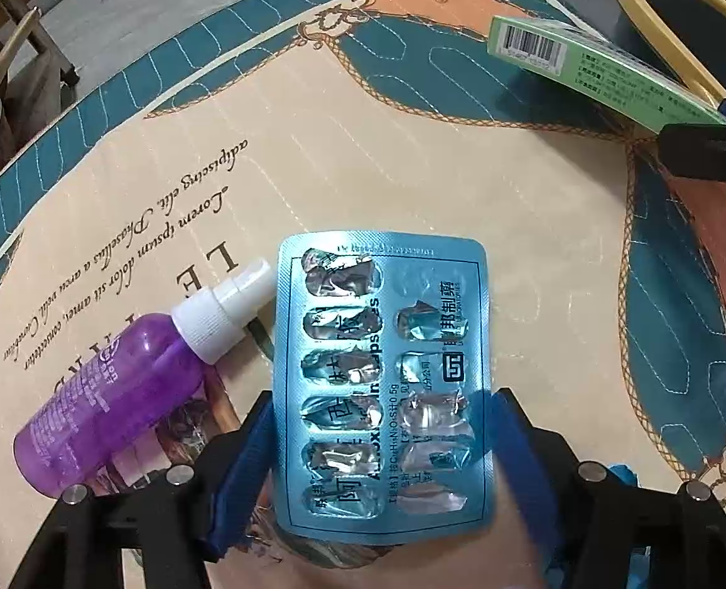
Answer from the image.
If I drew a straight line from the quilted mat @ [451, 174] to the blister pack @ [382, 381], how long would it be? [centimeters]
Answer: 8.5
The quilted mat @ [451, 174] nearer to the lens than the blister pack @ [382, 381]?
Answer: no
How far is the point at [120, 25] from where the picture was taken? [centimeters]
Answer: 56.2
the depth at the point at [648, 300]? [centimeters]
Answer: 12.2
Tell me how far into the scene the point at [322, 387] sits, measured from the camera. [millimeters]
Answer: 108
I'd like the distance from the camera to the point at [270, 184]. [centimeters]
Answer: 14.7
